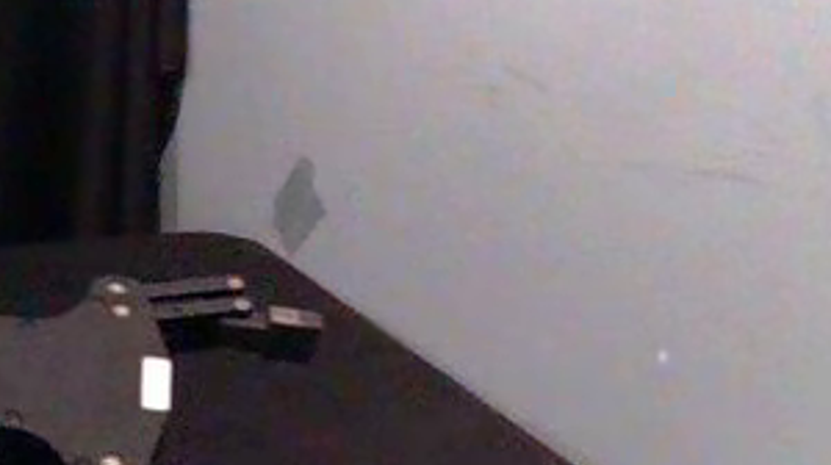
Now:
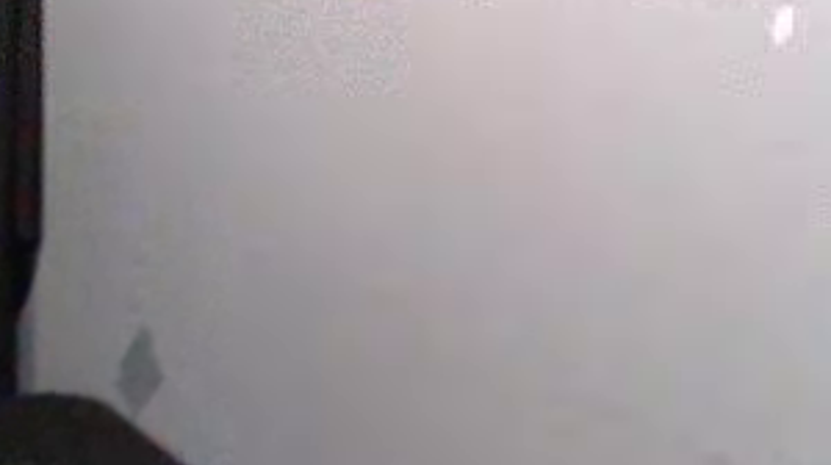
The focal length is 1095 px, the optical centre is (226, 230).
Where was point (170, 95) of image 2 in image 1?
out of view
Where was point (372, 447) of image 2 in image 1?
[580, 276]
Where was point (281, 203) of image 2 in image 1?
out of view
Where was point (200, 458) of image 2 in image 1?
[366, 298]
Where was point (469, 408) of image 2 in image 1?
[713, 223]
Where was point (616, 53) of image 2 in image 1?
out of view
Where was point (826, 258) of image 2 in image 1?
out of view
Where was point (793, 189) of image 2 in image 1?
out of view
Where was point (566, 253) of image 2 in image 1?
out of view
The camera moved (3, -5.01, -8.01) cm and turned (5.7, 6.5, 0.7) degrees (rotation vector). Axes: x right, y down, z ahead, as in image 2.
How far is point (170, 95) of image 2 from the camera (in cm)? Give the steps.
In image 1: out of view, so can't triangulate
Depth ≈ 81.1 cm
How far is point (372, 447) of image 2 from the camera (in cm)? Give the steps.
In image 1: (580, 276)
Lens distortion: small
Without the rotation = (580, 276) rotated by (-5.7, -6.5, -0.7) degrees = (451, 380)
Disparity in x = 451 − 372 = 79 px
Pixels from centre = 451 − 226 = 225 px
Depth = (focal length × move right − pixels from centre × move ahead) ÷ disparity = (1095 × 3 − 225 × (-8.01)) ÷ 79 = (3285 − (-1802.25)) ÷ 79 = 5087.25 ÷ 79 = 64.4 cm
